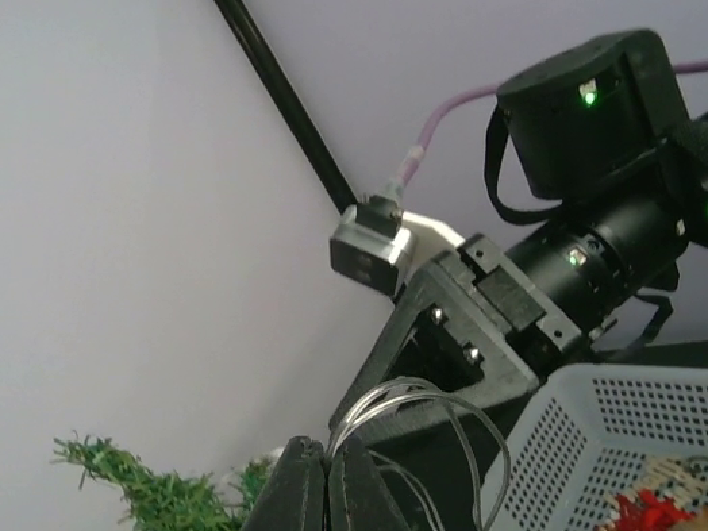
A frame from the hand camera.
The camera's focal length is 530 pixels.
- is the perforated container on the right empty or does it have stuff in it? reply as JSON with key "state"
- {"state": "has items in it"}
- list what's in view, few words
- robot arm with gripper, small camera, purple cable, white basket, greenery, clear loop
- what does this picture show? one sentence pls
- A wrist camera view of gripper fingers at a thin clear loop, with another black robot arm, a white perforated basket and some green foliage against a pale wall.
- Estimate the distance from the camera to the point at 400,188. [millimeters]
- 278 mm.
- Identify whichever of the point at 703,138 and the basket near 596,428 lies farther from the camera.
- The basket near 596,428.
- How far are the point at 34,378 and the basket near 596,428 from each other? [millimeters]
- 684 mm.
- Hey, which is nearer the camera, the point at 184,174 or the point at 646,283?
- The point at 646,283.
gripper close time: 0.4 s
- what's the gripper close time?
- 0.4 s
